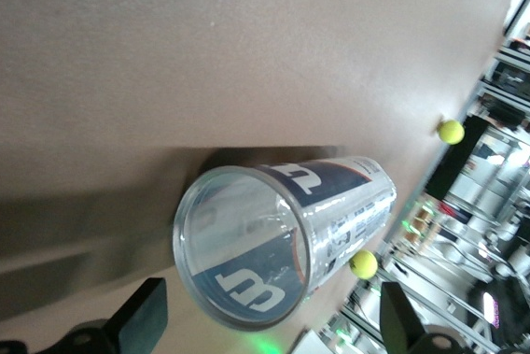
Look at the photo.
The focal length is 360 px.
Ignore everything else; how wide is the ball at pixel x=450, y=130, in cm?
6.9
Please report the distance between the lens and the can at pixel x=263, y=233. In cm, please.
21.3
